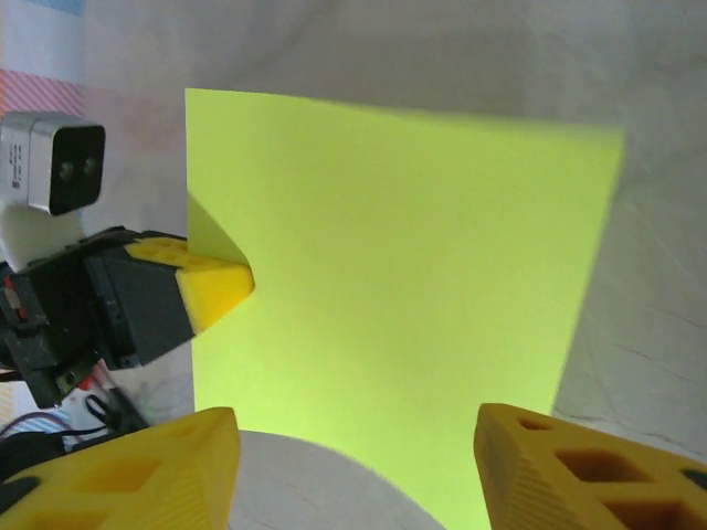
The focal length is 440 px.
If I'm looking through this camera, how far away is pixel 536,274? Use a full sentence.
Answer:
The scene depth at pixel 536,274 is 16.8 cm.
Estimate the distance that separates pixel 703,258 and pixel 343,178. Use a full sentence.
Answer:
Measured point to point, pixel 703,258 and pixel 343,178 are 13.8 cm apart.
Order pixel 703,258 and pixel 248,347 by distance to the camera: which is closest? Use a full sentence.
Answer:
Between pixel 248,347 and pixel 703,258, the nearer to the camera turns out to be pixel 703,258.
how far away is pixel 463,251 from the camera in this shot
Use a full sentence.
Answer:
Pixel 463,251 has a depth from the camera of 18.6 cm.
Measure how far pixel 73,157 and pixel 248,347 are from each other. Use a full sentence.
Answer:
In the real scene, pixel 73,157 and pixel 248,347 are separated by 12.7 cm, point to point.
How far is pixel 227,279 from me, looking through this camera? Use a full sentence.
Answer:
The distance between the lens and pixel 227,279 is 21.6 cm.
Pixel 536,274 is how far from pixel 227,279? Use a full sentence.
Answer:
The real-world distance between pixel 227,279 and pixel 536,274 is approximately 14.2 cm.
